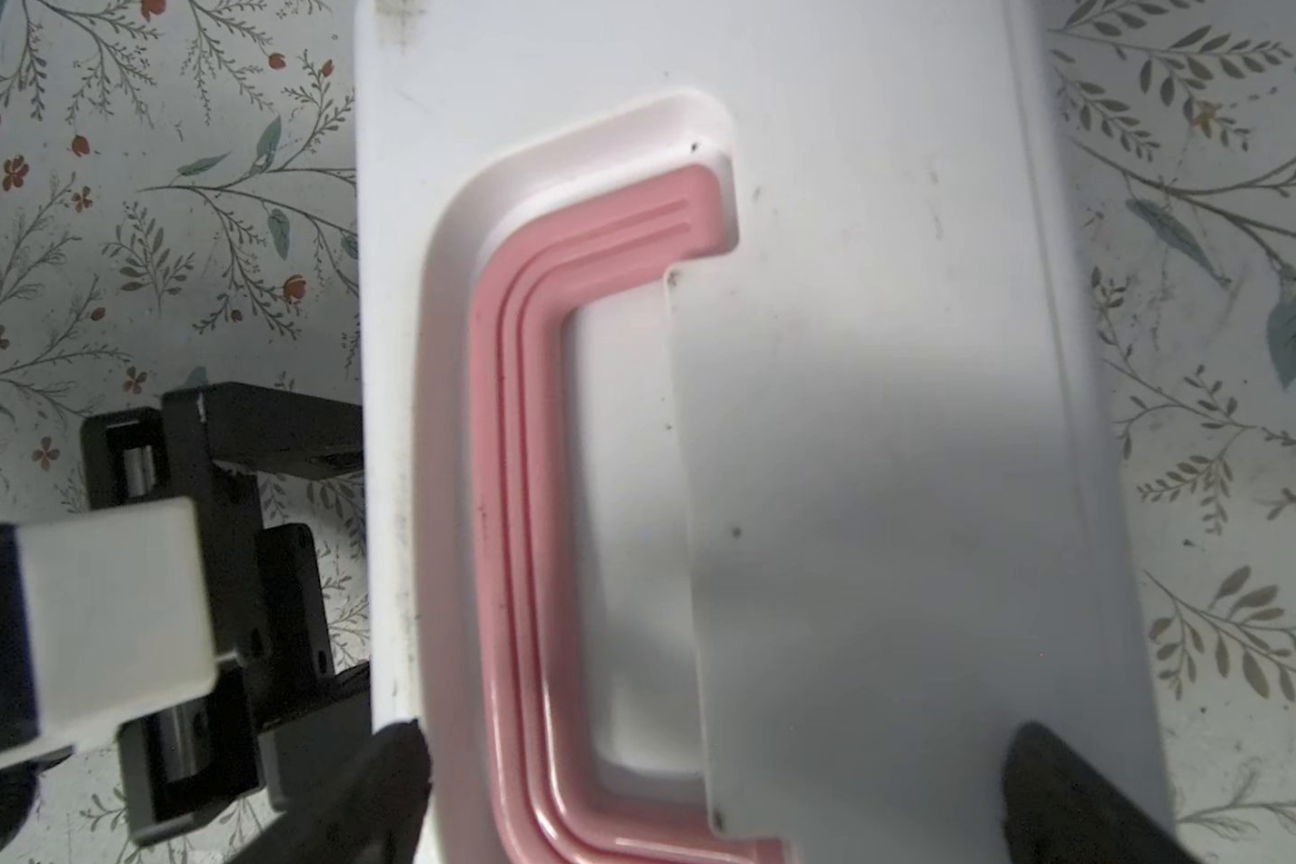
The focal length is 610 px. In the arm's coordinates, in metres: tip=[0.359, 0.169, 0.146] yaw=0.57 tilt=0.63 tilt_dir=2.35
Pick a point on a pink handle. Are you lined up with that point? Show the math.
Pink handle: at (623, 861)
Spot straight below the gripper: (715, 745)
Gap right in the picture ≈ -0.018 m
Gap up in the picture ≈ -0.022 m
Picture right, in the arm's axes = (cos(yaw), sin(yaw)) = (cos(0.57), sin(0.57)) = (0.842, 0.540)
Picture up, in the arm's axes = (-sin(yaw), cos(yaw)) = (-0.540, 0.842)
Move = gap right × picture right + gap up × picture up = -0.018 × (0.842, 0.540) + (-0.022) × (-0.540, 0.842) = (-0.003, -0.028) m
Goal = tip + move = (0.359, 0.169) + (-0.003, -0.028) = (0.356, 0.141) m
Distance to move = √((-0.003)² + (-0.028)²) = 0.028 m
Lined up (within 0.02 m)? 0.028 ≥ 0.02, so no
